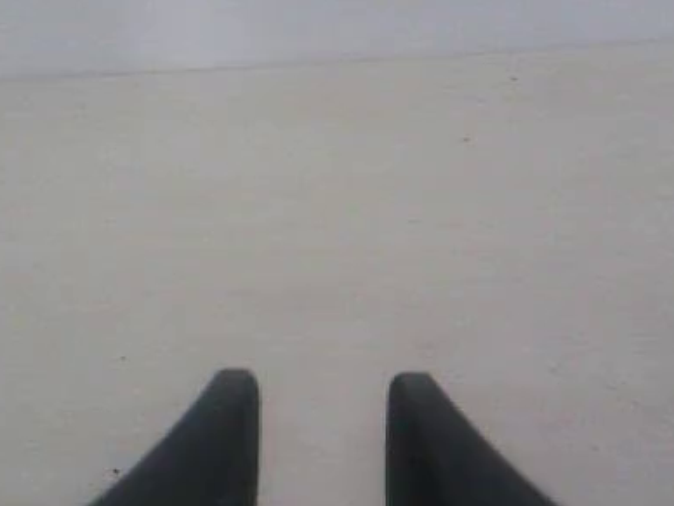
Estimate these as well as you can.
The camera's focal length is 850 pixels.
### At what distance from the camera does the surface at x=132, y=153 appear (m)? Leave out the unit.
0.562

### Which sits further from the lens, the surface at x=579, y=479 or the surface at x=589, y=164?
surface at x=589, y=164

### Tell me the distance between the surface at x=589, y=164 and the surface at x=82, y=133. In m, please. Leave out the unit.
0.339

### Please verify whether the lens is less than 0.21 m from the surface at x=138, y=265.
no

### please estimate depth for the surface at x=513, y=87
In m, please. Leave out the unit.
0.602

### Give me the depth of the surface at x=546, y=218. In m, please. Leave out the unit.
0.465

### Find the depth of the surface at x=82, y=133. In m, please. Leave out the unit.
0.594

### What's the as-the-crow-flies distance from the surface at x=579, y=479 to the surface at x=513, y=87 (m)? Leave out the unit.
0.346

